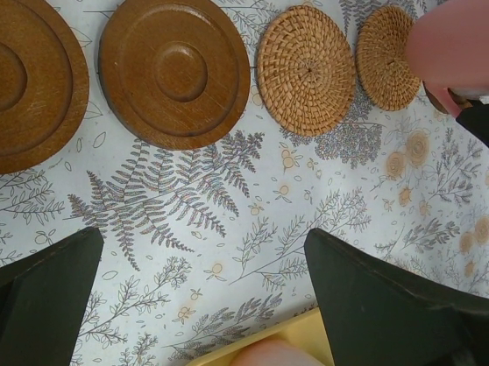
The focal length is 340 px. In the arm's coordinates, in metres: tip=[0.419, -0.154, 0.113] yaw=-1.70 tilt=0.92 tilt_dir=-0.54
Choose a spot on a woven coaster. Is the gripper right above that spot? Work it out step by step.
Woven coaster: at (307, 73)
Spot straight below the gripper: (138, 211)
Error right in the picture ≈ 0.142 m
Error up in the picture ≈ 0.110 m
Picture right, in the arm's axes = (cos(yaw), sin(yaw)) = (cos(-1.70), sin(-1.70)) = (-0.129, -0.992)
Picture up, in the arm's axes = (-sin(yaw), cos(yaw)) = (0.992, -0.129)
Move = error right × picture right + error up × picture up = 0.142 × (-0.129, -0.992) + 0.110 × (0.992, -0.129) = (0.091, -0.155) m
Goal = tip + move = (0.419, -0.154) + (0.091, -0.155) = (0.510, -0.309) m
Length of the move = √(0.091² + (-0.155)²) = 0.180 m
Lined up (within 0.02 m)? 0.180 ≥ 0.02, so no
